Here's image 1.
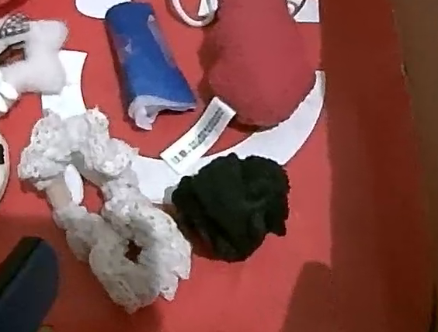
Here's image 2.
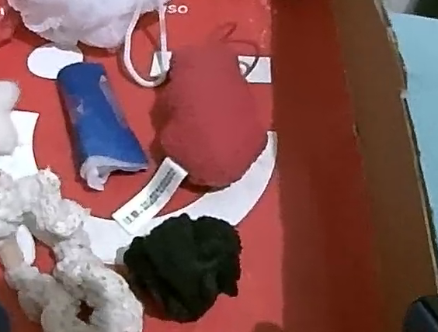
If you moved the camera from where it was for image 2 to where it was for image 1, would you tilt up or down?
down
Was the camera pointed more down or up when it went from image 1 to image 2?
up
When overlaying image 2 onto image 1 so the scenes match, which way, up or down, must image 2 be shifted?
up
